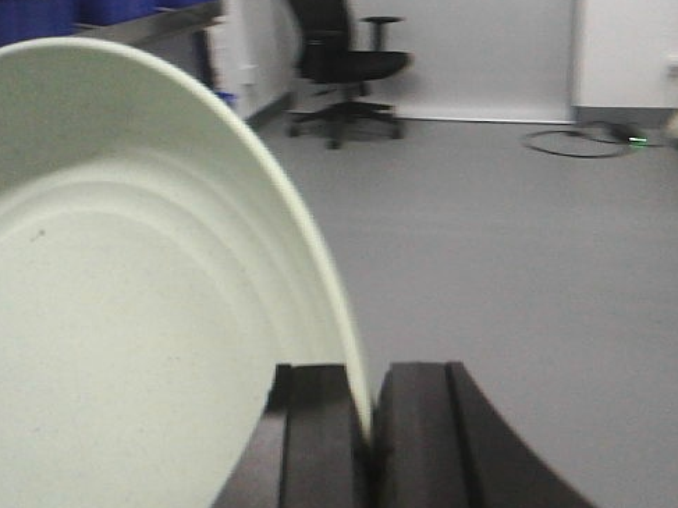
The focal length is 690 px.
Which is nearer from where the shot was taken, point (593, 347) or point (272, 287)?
point (272, 287)

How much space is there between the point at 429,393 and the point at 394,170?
10.075 feet

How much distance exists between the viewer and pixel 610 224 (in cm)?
251.0

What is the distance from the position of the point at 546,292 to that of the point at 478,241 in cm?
40.2

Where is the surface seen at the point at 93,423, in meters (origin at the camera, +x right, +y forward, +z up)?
(-0.058, 0.169, -0.040)

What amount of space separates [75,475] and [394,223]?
2.482 meters

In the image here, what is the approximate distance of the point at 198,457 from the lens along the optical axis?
15.6 centimetres

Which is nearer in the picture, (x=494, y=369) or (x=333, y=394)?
(x=333, y=394)

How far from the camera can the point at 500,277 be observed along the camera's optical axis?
2.157 meters

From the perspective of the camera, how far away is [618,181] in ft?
9.408

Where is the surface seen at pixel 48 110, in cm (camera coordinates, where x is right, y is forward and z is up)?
(-7.1, 17.1, 3.5)

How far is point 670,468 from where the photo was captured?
1.419 metres

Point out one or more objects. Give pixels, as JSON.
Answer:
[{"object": "cable", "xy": [579, 141]}]

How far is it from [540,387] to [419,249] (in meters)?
0.822

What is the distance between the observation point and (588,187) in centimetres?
283.7

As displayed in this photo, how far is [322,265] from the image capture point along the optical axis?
0.413ft

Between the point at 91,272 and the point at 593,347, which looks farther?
the point at 593,347

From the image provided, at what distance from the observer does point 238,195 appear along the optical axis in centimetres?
14.7
